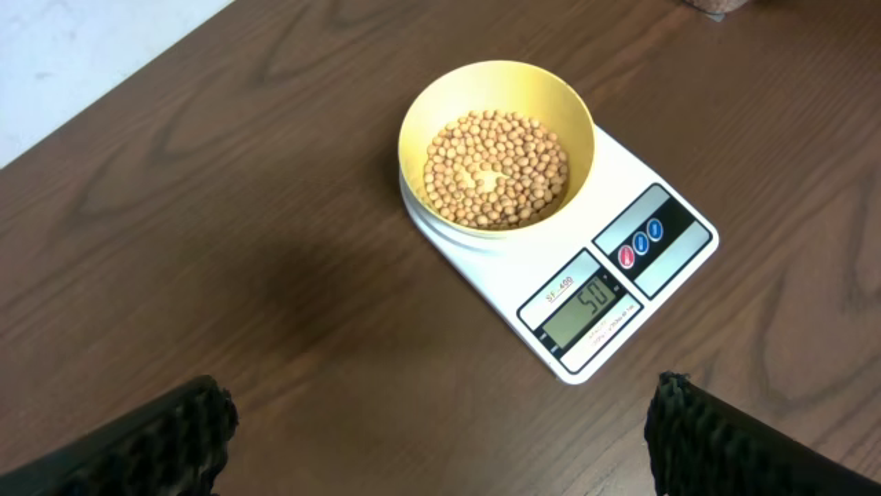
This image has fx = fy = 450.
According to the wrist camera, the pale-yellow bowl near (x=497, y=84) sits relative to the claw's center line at 4 centimeters up.
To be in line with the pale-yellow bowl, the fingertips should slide 4 centimeters to the right.
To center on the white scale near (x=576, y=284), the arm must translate right.
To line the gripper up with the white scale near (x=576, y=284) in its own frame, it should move 9 centimeters to the right and 8 centimeters down.
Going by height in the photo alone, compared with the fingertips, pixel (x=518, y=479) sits lower.
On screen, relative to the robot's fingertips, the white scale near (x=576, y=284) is higher.
